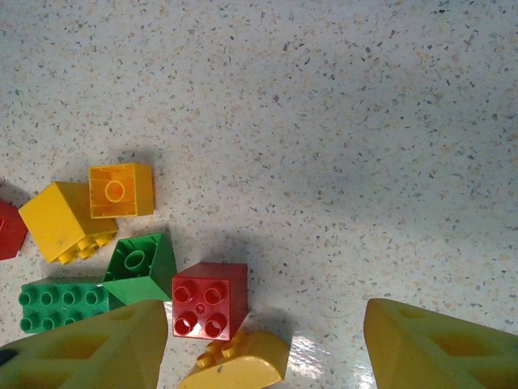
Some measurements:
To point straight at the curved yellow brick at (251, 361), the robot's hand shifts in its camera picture down.
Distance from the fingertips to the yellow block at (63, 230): 15 cm.
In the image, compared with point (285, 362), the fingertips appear higher.
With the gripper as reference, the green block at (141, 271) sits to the left.
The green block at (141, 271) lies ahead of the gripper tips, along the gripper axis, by 8 cm.
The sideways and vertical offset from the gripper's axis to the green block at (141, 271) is 7 cm left and 5 cm down.
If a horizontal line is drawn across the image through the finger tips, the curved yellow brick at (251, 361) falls below it.
